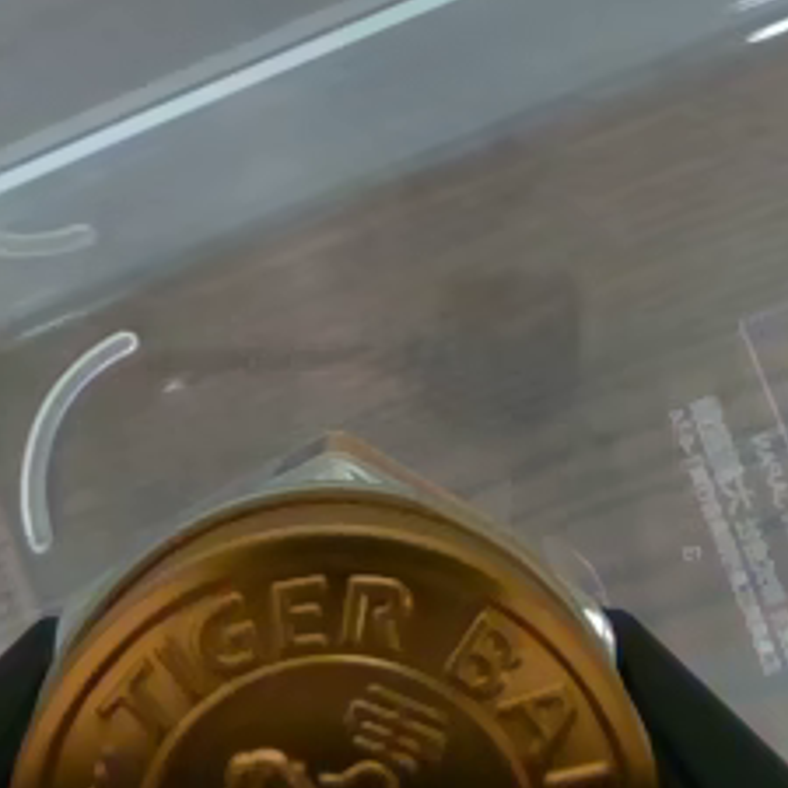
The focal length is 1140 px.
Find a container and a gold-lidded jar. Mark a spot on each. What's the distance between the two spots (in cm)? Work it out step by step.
Container: pixel (681, 75), depth ≈ 14.6 cm
Gold-lidded jar: pixel (337, 723), depth ≈ 7.1 cm
Offset in the image plane ≈ 6.9 cm
Depth offset = 14.6 - 7.1 = 7.5 cm
Distance = sqrt(offset in the image plane^2 + depth offset^2) = sqrt(6.9^2 + 7.5^2) = 10.2 cm
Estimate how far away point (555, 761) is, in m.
0.070
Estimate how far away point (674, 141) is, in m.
0.146
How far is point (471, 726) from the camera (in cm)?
7.0
